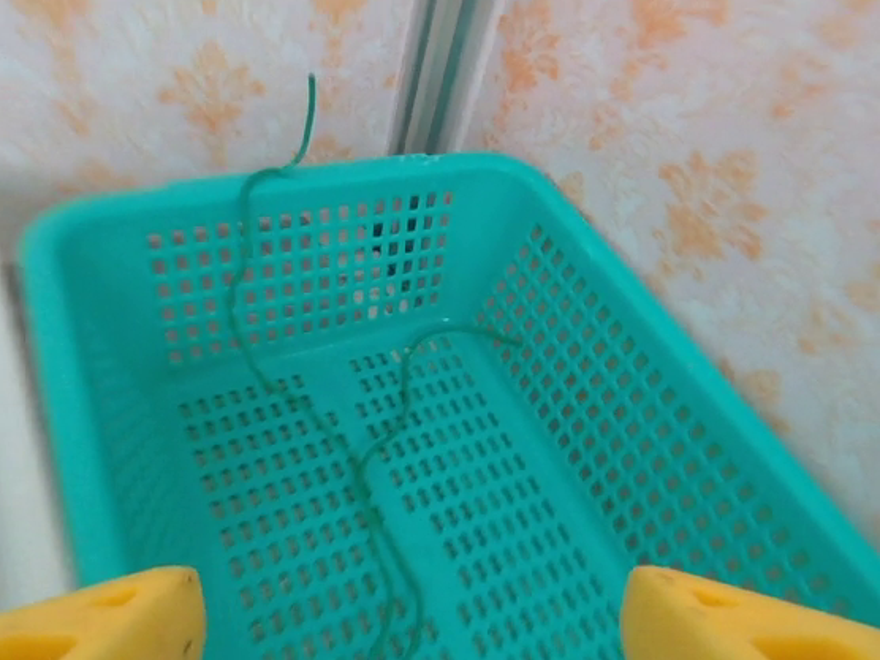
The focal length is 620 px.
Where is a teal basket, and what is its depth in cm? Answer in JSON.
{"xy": [659, 401], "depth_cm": 29.3}
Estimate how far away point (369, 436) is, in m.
0.341
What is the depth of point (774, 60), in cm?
23.2
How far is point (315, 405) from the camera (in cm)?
34.6
